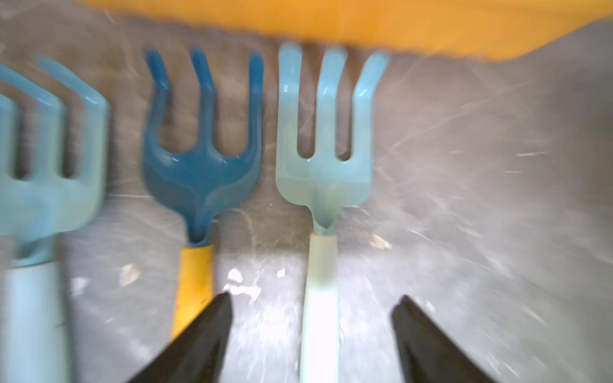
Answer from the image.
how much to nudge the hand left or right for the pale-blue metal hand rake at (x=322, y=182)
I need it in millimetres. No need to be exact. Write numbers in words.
Right by ten millimetres.

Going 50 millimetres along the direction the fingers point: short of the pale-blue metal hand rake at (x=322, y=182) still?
Yes.

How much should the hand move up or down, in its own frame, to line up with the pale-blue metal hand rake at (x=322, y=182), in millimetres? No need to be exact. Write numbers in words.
Up by twenty-two millimetres.

